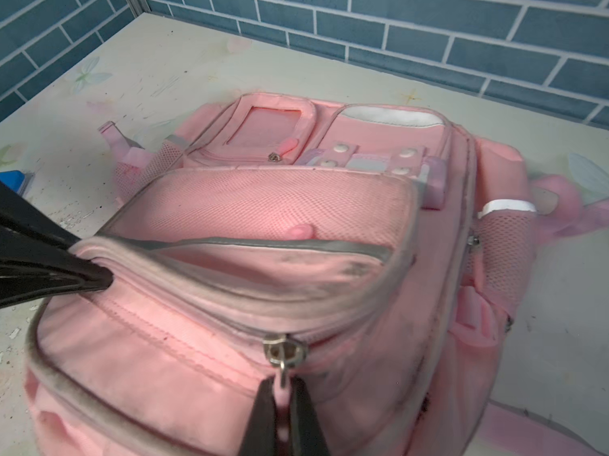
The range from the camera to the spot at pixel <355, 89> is 44.3 centimeters.
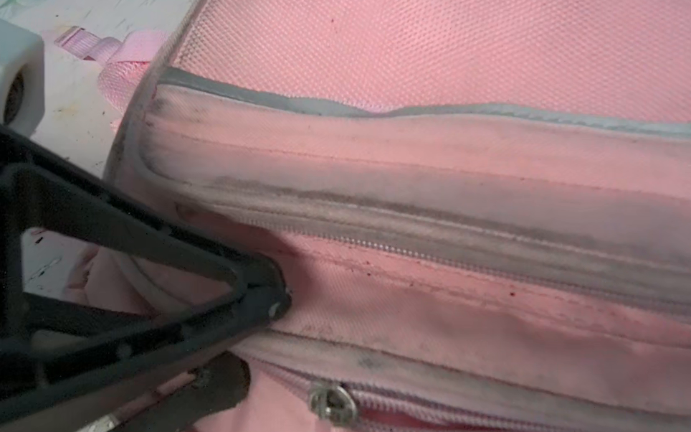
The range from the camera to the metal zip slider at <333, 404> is 13.2 centimeters.
